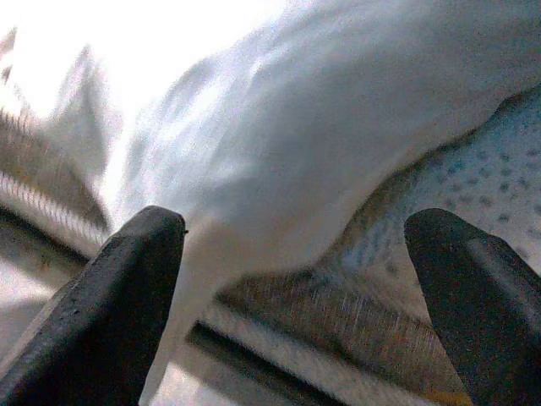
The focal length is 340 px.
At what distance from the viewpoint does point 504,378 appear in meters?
0.064

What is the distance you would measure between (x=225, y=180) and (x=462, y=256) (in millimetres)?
71

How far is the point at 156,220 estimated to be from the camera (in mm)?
87

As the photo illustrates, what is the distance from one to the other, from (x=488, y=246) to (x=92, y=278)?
0.079 m

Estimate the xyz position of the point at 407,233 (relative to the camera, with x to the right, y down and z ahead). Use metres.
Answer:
(0.041, 0.010, 0.104)

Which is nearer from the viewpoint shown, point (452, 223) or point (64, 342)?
point (64, 342)

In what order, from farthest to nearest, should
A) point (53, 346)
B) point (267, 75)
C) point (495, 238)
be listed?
point (267, 75) → point (495, 238) → point (53, 346)

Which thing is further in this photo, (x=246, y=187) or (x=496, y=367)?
(x=246, y=187)

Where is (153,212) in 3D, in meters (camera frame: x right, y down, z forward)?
(-0.032, 0.003, 0.094)

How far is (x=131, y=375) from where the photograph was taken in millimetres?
70

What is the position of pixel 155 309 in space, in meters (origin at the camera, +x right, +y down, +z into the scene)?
(-0.027, 0.025, 0.080)

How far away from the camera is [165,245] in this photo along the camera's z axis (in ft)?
0.275

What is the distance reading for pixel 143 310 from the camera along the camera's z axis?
0.072 m

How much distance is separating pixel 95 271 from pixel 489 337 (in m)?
0.076

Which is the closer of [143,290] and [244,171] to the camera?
[143,290]

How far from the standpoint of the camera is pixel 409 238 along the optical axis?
0.103 metres

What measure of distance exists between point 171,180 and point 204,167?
1.6 cm

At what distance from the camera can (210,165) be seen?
0.381ft

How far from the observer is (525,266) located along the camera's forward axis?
68 mm

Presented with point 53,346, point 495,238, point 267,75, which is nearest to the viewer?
point 53,346

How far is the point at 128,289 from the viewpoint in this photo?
0.065 metres

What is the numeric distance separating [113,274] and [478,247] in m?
0.074

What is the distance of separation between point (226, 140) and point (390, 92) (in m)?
0.054
